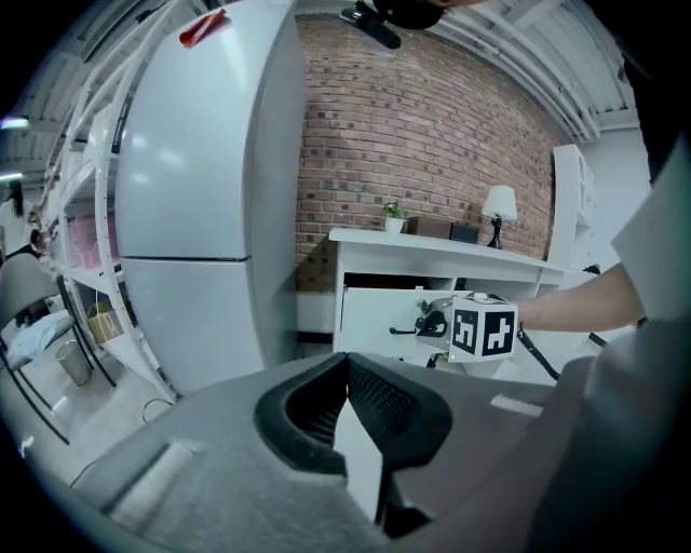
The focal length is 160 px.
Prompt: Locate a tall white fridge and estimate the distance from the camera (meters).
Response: (206, 196), 0.25 m

